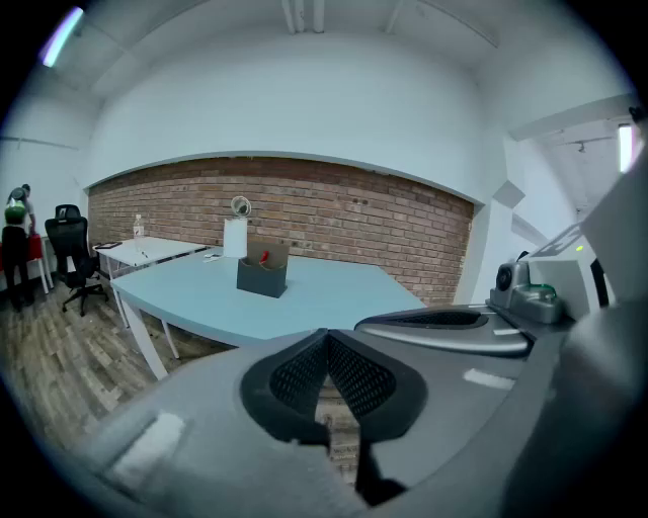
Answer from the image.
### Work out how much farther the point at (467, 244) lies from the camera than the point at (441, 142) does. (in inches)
11.3

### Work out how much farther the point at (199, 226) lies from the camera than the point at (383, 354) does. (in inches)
35.3

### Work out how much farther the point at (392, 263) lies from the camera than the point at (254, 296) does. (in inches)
24.8

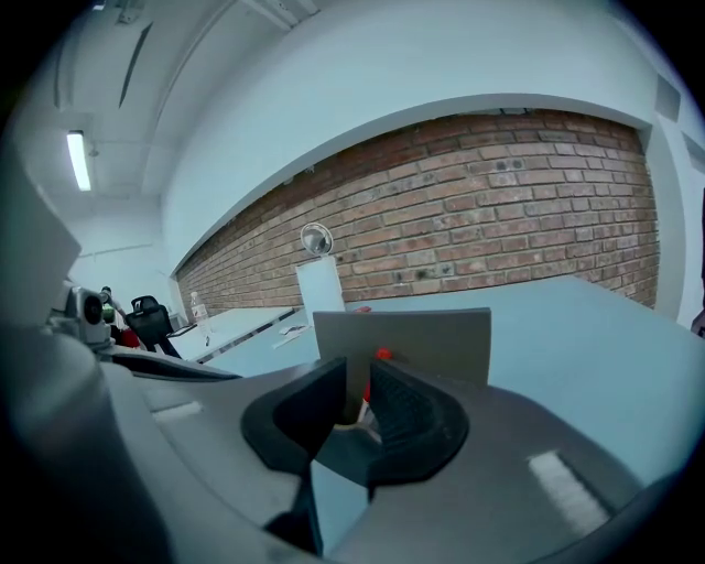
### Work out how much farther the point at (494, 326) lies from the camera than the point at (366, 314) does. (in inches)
6.2

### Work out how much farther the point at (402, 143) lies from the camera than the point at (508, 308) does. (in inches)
7.4

